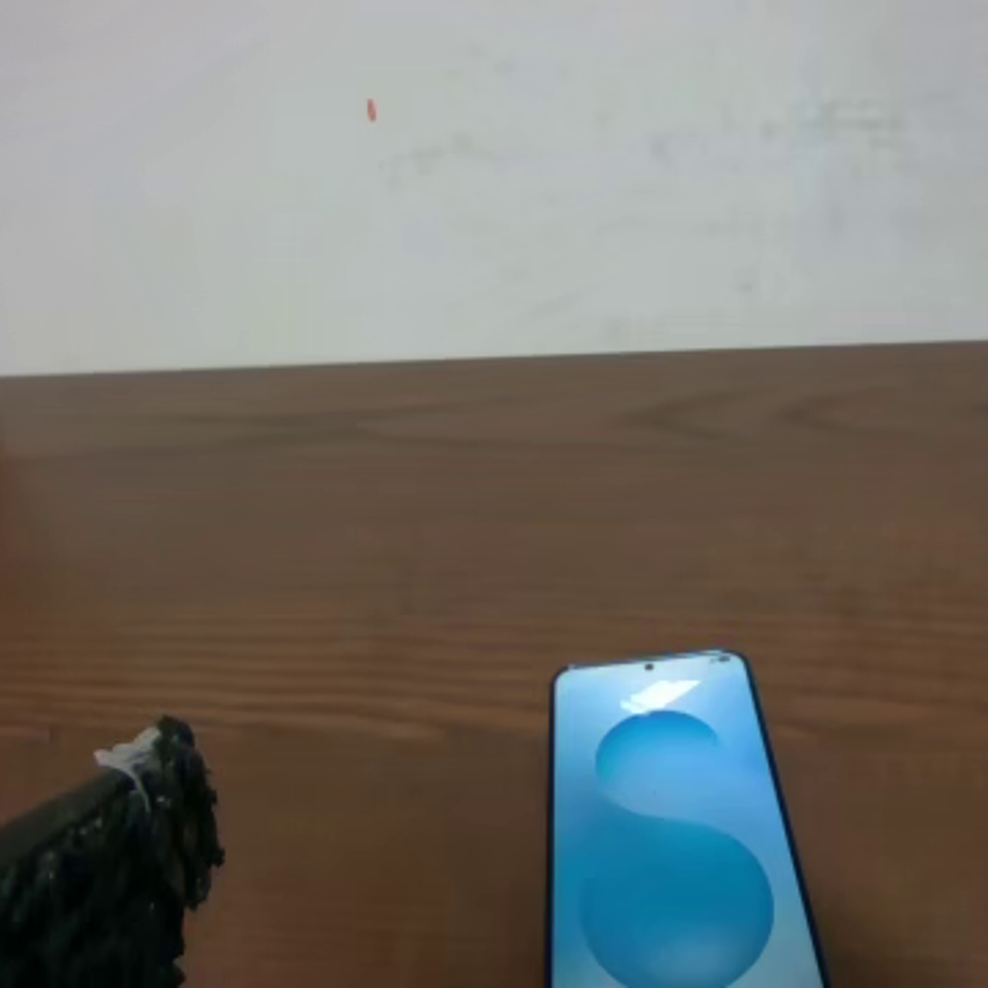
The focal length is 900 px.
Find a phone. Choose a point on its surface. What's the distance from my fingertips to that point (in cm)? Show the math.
Where the fingertips would meet: at (619, 810), depth ≈ 9.5 cm
Phone: at (679, 904), depth ≈ 24.7 cm
Forward = object depth - fingertip depth = 24.7 - 9.5 = 15.2 cm
Right of the fingertips ≈ 1.5 cm
Down from the fingertips ≈ 8.0 cm
Total distance = sqrt(forward^2 + right^2 + down^2) = sqrt(15.2^2 + 1.5^2 + 8.0^2) = 17.2 cm
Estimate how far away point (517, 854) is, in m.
0.28
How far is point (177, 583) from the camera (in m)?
0.41
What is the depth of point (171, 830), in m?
0.10
